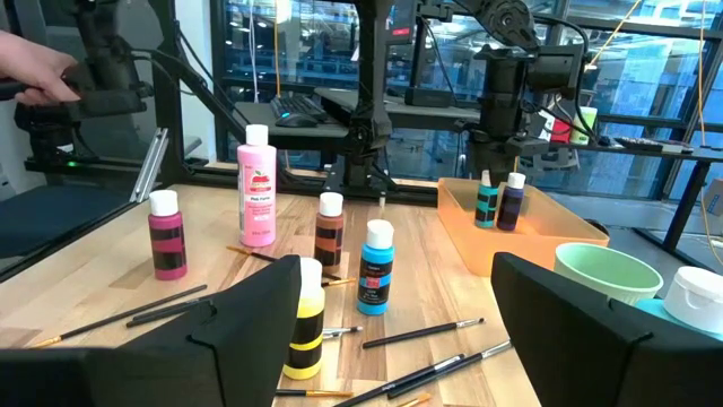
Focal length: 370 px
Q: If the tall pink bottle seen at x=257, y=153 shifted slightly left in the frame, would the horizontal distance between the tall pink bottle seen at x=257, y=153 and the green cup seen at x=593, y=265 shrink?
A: no
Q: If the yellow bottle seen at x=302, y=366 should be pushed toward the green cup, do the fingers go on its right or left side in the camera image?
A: left
